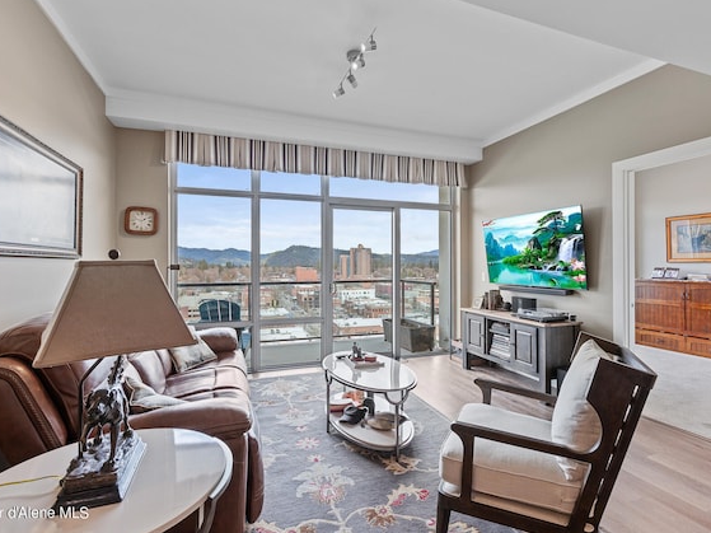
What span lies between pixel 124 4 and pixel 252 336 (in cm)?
312

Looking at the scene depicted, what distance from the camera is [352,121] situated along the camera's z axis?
4.10 meters

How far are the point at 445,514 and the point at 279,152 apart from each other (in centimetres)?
370

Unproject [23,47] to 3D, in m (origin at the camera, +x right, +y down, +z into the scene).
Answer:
(-1.76, -1.16, 2.02)

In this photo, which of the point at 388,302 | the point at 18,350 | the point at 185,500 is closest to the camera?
the point at 185,500

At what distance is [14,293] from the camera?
194cm

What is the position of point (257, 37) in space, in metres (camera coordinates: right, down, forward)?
(-0.68, -1.59, 2.59)

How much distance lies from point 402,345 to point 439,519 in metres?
3.43

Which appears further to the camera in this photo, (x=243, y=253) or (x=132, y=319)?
(x=243, y=253)

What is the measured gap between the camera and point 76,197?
9.03 feet

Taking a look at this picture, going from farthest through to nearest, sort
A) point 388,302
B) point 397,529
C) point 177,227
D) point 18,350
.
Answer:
point 388,302
point 177,227
point 397,529
point 18,350

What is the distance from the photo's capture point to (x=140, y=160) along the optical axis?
12.6 ft

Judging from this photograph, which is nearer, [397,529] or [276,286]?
[397,529]

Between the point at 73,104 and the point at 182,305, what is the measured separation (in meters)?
2.11

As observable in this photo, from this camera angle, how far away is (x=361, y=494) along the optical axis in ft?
6.46

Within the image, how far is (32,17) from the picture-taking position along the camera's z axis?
213cm

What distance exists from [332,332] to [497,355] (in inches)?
76.3

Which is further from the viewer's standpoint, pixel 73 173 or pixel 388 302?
pixel 388 302

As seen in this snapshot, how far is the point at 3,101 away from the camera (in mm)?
1834

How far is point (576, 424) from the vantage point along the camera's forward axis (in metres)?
1.34

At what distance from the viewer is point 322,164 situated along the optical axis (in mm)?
4312

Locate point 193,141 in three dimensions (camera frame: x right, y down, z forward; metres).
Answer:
(-1.66, -1.28, 3.86)

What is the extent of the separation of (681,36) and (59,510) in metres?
3.15
